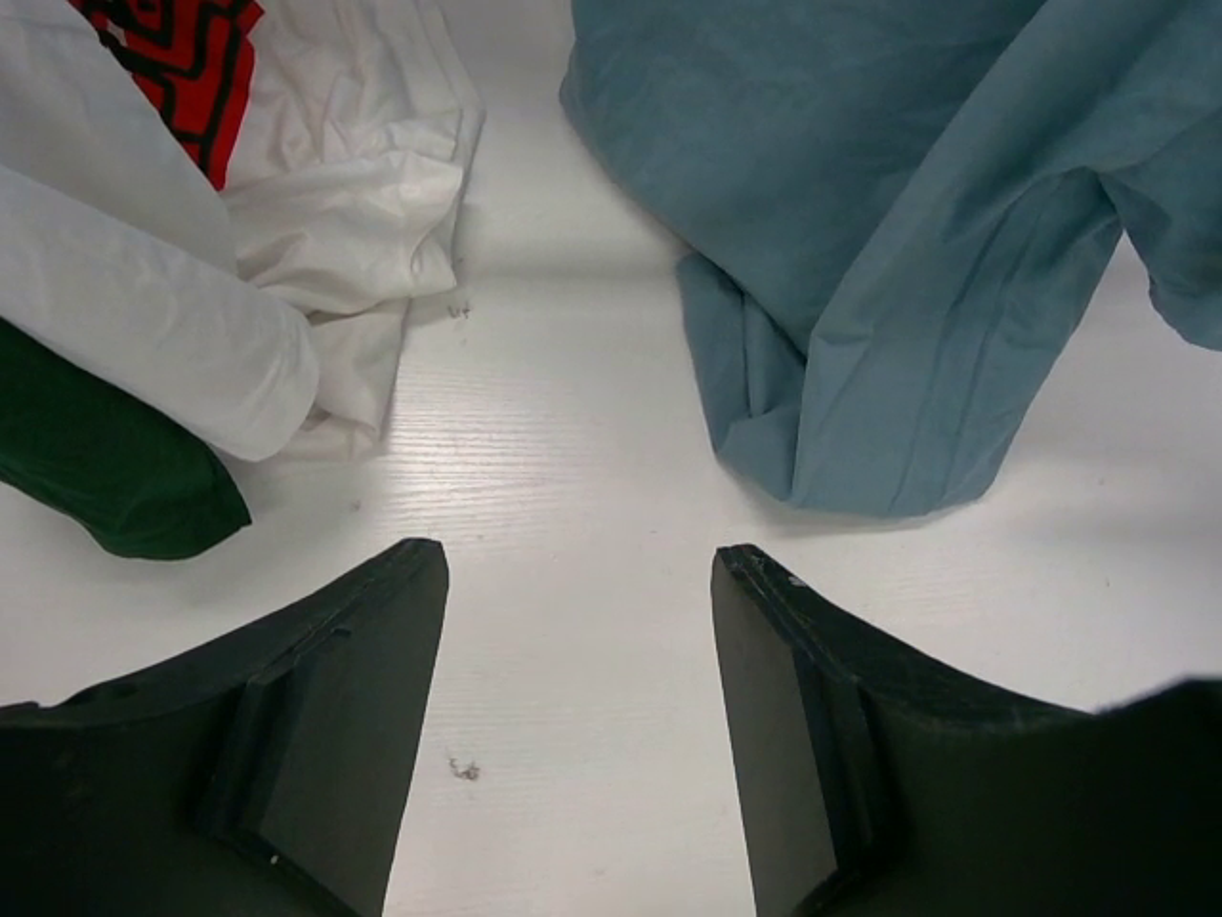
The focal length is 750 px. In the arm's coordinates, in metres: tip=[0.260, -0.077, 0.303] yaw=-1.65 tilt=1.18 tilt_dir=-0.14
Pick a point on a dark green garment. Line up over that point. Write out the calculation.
Dark green garment: pixel (96, 478)
Going straight down, the gripper lands at: (520, 646)
Error right in the image ≈ -0.178 m
Error up in the image ≈ 0.055 m
Image right, in the arm's axes = (cos(yaw), sin(yaw)) = (cos(-1.65), sin(-1.65)) = (-0.079, -0.997)
Image up, in the arm's axes = (-sin(yaw), cos(yaw)) = (0.997, -0.079)
Move = error right × image right + error up × image up = -0.178 × (-0.079, -0.997) + 0.055 × (0.997, -0.079) = (0.069, 0.173) m
Target = tip + move = (0.260, -0.077) + (0.069, 0.173) = (0.329, 0.096) m
Length of the move = √(0.069² + 0.173²) = 0.186 m
Already lined up (within 0.02 m)? 0.186 ≥ 0.02, so no
